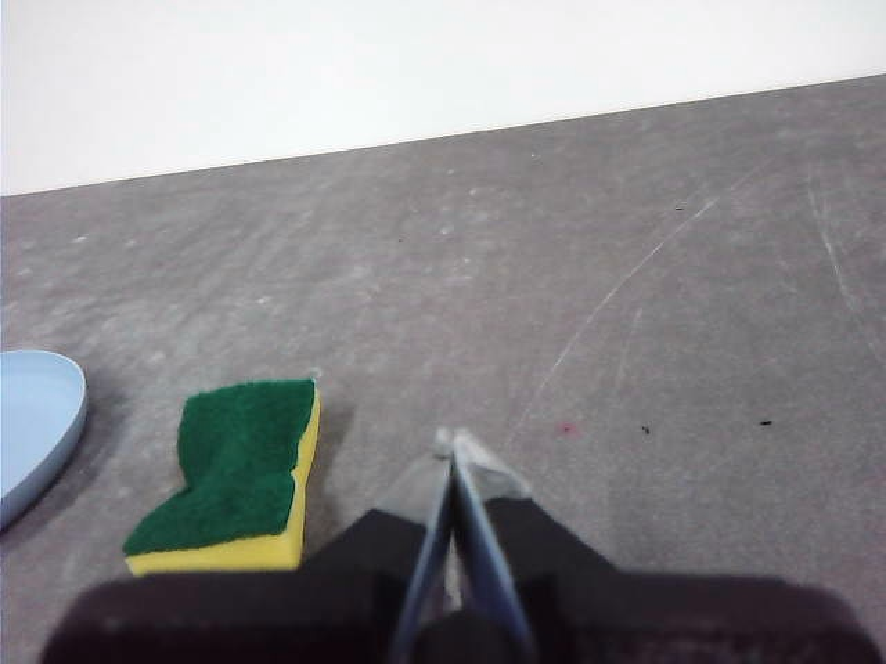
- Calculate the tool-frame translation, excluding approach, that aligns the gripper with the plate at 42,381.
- The sideways and vertical offset from the gripper's axis to the plate at 42,381 is 26.6 centimetres left and 10.5 centimetres down.
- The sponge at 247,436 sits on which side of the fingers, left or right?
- left
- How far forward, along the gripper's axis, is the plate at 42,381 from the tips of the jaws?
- Approximately 25.1 centimetres.
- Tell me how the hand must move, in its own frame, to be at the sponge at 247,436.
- Move the gripper 9.5 centimetres left, 7.8 centimetres down and 13.7 centimetres forward.
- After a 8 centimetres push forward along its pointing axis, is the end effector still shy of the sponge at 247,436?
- Yes.
